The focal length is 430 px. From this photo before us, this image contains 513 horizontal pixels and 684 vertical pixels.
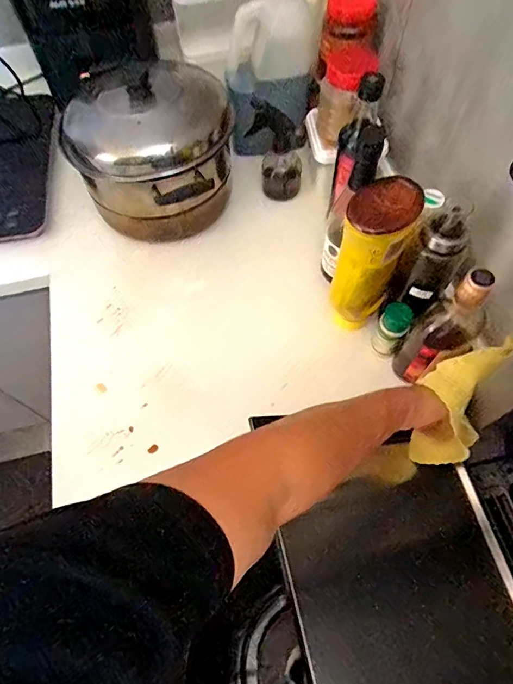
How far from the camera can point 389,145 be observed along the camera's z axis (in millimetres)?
743

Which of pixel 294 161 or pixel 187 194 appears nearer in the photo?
pixel 187 194

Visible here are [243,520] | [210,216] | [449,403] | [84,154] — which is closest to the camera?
[243,520]

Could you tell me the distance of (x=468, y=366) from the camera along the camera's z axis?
18.33 inches

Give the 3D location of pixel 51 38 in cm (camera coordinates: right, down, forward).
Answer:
(-35.2, -52.0, 74.3)

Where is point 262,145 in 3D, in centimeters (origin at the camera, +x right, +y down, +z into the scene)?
(1.1, -33.8, 74.5)

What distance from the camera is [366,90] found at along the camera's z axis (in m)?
0.553

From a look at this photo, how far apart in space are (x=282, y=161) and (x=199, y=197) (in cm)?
17.2

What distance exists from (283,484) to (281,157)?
595 millimetres

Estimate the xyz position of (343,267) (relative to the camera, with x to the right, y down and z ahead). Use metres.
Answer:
(0.106, -0.090, 0.524)

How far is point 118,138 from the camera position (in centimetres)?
64.9

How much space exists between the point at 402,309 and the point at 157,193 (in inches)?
15.03

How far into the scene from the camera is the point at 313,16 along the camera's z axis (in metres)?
0.732

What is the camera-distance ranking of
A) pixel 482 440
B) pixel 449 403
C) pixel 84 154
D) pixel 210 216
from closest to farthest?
pixel 449 403 → pixel 482 440 → pixel 84 154 → pixel 210 216

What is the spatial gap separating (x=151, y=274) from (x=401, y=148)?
0.498 m

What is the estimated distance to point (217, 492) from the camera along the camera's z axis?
293 millimetres

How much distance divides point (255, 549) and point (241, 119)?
656 mm

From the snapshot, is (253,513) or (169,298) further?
(169,298)

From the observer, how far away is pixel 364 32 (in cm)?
68.9

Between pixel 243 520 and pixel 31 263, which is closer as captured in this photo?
pixel 243 520

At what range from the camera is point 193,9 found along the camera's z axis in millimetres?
779

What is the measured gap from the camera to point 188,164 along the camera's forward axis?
61.4 centimetres

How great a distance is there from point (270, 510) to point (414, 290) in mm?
356
